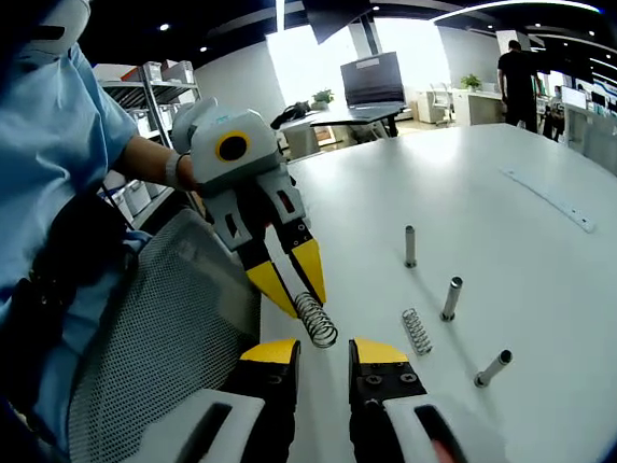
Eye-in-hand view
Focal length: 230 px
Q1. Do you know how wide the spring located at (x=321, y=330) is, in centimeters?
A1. 1.7 centimeters

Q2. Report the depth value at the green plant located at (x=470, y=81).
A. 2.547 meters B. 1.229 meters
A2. A.

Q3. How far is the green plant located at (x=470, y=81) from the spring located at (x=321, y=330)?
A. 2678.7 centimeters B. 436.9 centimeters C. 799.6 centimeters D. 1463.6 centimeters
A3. B.

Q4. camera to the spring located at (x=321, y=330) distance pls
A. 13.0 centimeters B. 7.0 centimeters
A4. A.

